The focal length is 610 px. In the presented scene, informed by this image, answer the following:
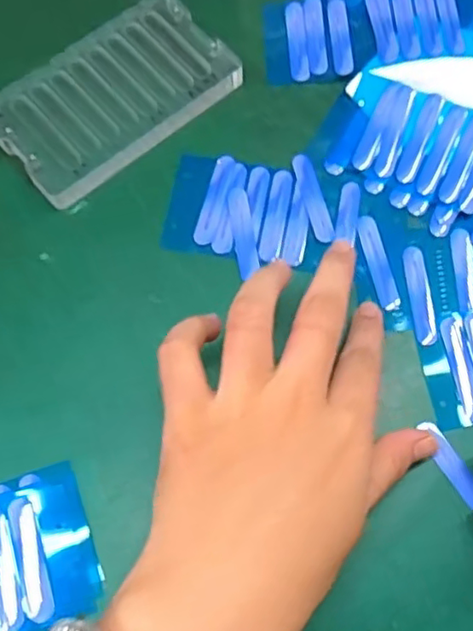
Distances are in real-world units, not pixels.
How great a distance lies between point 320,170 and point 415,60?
0.078 meters

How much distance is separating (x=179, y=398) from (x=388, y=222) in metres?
0.149

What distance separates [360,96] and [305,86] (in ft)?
0.099

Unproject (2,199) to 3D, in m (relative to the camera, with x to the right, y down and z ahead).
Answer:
(-0.116, -0.057, 0.324)

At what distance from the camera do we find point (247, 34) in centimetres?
36.0

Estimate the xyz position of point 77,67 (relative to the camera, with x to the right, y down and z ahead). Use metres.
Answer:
(-0.081, -0.126, 0.339)

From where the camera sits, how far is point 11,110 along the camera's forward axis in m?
0.330

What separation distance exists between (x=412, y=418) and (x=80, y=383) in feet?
0.504

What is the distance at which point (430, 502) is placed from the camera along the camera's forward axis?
25.4 cm

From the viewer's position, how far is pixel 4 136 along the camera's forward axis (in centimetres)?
32.5

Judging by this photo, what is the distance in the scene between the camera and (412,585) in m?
0.243

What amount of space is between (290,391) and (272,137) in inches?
6.39

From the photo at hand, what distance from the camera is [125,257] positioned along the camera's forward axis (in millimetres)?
308

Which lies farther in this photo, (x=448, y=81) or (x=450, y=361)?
(x=448, y=81)

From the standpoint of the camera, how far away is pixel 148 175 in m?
0.325

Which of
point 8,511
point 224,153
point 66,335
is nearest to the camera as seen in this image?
point 8,511

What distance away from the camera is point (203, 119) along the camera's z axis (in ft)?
1.103

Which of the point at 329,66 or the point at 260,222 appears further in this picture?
the point at 329,66

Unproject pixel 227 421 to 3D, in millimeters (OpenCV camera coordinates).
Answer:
(-3, 39, 219)

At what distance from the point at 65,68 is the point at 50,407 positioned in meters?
0.178

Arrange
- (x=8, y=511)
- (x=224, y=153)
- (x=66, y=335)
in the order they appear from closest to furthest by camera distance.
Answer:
(x=8, y=511) < (x=66, y=335) < (x=224, y=153)

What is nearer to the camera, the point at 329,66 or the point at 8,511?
the point at 8,511

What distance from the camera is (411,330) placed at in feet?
0.945
